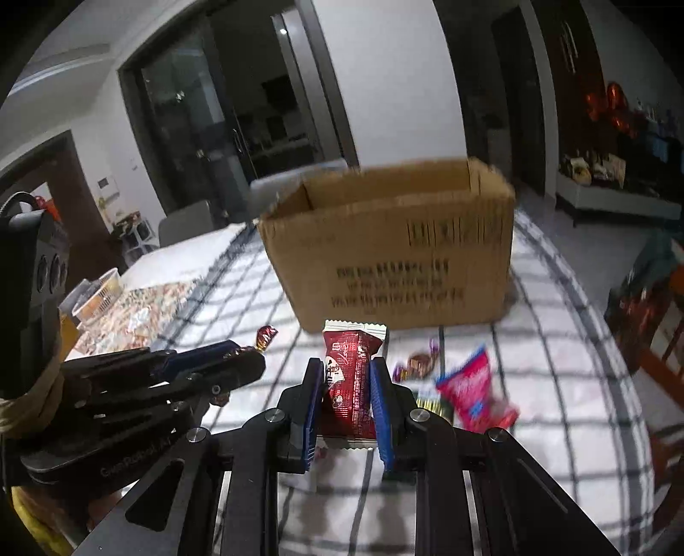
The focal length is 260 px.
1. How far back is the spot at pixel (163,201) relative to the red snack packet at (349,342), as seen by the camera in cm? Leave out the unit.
152.5
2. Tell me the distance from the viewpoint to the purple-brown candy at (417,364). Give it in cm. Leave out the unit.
23.9
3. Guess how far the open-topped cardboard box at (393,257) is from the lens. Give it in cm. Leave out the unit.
22.6
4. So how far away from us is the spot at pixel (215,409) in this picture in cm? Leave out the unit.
26.3
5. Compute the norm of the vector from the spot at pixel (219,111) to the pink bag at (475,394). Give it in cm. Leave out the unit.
189.1
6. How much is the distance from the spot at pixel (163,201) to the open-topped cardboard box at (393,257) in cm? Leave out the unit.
218.7
